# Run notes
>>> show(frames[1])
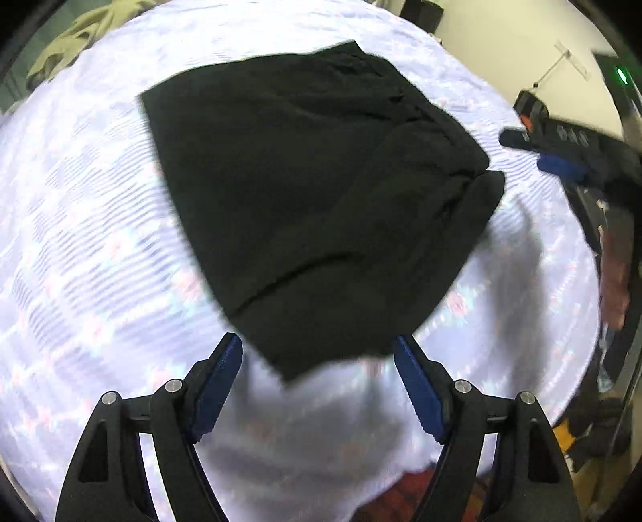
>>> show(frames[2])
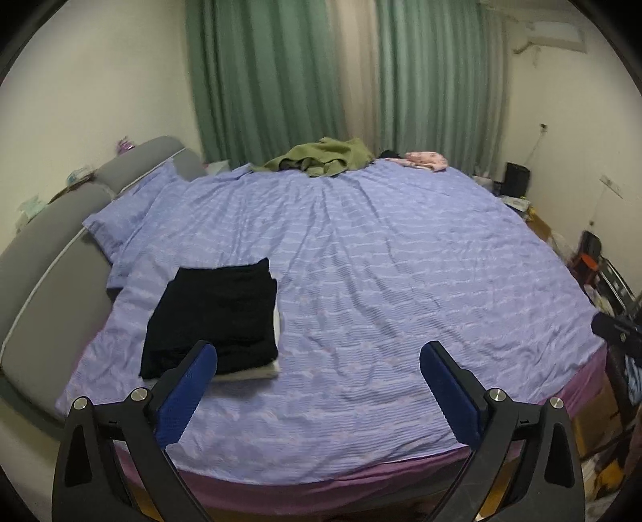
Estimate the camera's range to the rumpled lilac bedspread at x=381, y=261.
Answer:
744 mm
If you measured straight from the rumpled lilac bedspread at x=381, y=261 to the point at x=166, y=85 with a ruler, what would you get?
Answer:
2355 mm
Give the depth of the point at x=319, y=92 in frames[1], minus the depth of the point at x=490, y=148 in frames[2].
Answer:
-2014 mm
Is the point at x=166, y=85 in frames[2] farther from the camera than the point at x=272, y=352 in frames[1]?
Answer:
Yes
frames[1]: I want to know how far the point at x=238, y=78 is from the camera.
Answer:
167 mm
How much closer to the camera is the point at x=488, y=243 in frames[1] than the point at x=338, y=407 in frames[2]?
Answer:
253 mm
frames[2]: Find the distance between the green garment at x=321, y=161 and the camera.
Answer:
1389 mm
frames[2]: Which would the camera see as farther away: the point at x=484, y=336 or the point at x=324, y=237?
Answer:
The point at x=324, y=237
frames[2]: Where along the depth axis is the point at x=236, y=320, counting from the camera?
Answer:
481 mm
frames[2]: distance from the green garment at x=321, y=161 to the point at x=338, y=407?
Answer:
1338 mm
